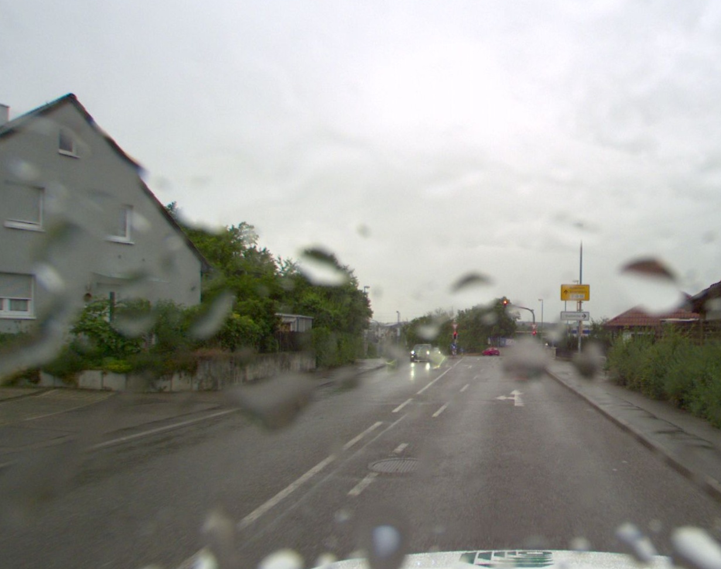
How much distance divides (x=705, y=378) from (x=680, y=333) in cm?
257

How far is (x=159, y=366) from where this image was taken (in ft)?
53.6

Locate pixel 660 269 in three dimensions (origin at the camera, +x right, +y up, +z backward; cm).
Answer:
(1616, 93, -2792)

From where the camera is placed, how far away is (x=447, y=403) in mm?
13430

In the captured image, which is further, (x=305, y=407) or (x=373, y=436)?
(x=305, y=407)

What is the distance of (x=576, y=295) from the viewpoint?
2974cm

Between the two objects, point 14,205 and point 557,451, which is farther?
point 14,205

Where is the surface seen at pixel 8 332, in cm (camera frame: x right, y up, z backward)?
(-976, -152, -1942)

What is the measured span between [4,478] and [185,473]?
2.01 meters

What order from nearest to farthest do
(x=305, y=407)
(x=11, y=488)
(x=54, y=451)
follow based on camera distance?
1. (x=11, y=488)
2. (x=54, y=451)
3. (x=305, y=407)

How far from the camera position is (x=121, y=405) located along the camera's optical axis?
14.0 m

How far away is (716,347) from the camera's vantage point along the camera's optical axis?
9477 mm

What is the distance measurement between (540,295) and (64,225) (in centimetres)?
2126

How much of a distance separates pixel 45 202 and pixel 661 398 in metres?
18.8

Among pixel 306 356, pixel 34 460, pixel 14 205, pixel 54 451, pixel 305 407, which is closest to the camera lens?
pixel 34 460

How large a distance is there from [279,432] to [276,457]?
6.83 ft

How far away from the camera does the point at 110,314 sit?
17476 millimetres

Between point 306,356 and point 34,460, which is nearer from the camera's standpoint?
point 34,460

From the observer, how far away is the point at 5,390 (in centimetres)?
1534

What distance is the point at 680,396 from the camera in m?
10.2

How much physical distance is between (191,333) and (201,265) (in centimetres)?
664

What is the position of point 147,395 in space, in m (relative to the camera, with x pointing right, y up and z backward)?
(-5.01, -2.80, -15.67)

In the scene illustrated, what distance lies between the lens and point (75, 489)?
658 centimetres
